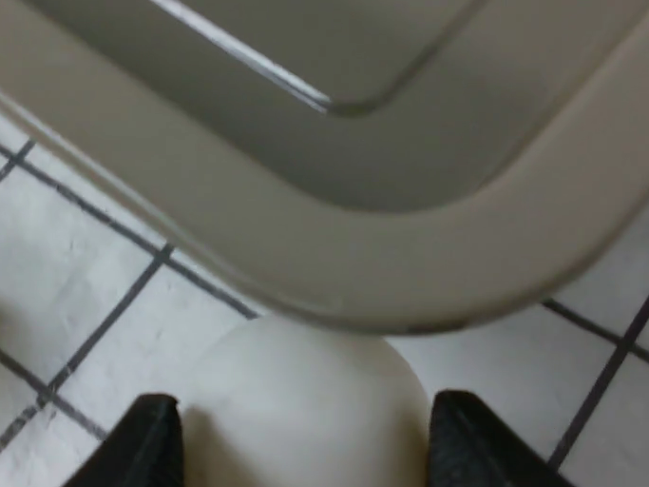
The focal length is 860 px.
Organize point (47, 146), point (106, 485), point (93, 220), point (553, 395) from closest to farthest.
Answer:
point (106, 485), point (47, 146), point (553, 395), point (93, 220)

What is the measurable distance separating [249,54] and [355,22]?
29 millimetres

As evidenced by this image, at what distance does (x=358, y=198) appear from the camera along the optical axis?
0.676 ft

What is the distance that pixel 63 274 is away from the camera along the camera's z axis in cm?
20.0

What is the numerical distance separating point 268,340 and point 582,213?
0.045 meters

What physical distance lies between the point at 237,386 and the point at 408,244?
3.2cm

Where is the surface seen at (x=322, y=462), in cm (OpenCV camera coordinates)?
(0.0, 2.8, 10.9)

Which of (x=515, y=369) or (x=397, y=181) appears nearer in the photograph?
(x=515, y=369)

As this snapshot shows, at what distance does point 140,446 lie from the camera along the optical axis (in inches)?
3.82

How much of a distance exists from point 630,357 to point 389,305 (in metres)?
0.106

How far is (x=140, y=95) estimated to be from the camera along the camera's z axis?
11.2cm

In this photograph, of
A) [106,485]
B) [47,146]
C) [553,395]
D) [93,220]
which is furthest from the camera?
[93,220]

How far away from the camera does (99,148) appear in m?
0.108

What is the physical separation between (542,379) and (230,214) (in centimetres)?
10.4

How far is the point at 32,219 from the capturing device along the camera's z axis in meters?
0.207

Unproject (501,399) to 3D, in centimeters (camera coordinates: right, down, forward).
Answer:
(3.7, 3.3, 18.4)

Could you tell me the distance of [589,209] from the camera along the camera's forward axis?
3.99 inches

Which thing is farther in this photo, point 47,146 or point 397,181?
point 397,181

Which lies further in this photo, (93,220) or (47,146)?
(93,220)

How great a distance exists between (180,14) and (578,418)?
0.143 metres

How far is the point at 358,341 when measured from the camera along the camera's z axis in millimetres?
120

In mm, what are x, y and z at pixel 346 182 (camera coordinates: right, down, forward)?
(5, -15, 208)

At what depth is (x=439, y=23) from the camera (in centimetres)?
22.6
